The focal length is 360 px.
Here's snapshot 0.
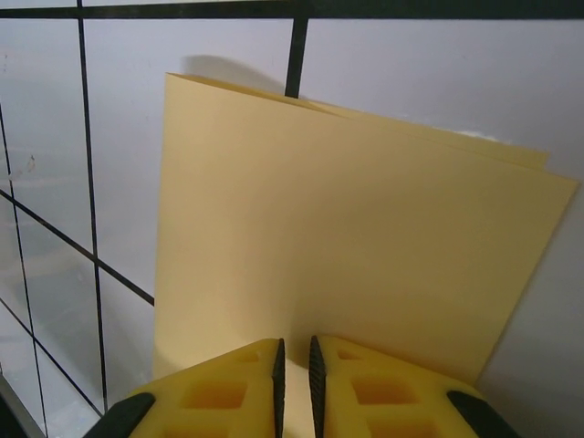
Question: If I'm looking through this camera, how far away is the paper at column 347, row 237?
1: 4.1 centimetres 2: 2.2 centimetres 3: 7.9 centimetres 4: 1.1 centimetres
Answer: 3

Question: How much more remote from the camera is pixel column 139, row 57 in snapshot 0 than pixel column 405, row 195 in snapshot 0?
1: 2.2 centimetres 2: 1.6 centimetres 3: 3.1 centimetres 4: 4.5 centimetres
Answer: 4

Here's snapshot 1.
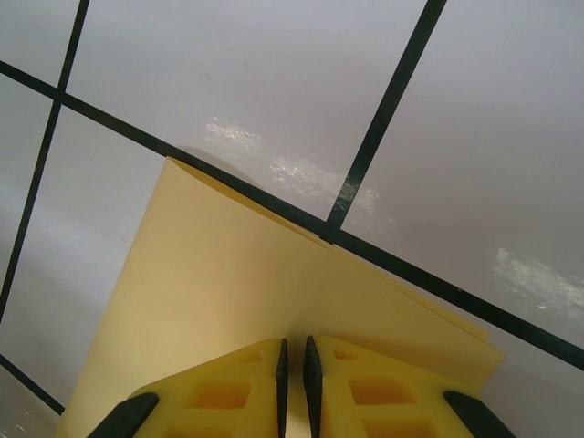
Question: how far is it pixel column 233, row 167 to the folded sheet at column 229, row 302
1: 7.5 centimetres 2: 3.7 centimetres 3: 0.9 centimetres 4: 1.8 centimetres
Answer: 2

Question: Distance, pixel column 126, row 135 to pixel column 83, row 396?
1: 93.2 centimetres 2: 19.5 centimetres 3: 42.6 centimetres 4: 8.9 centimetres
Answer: 4

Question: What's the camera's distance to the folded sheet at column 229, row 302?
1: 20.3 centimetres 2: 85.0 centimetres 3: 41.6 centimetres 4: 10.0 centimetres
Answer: 4

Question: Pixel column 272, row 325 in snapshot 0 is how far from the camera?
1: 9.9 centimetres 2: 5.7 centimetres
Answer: 1

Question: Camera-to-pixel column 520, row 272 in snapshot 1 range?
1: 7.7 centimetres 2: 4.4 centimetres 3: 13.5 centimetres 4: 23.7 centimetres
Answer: 1

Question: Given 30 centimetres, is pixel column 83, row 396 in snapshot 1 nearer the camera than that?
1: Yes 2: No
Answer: 1

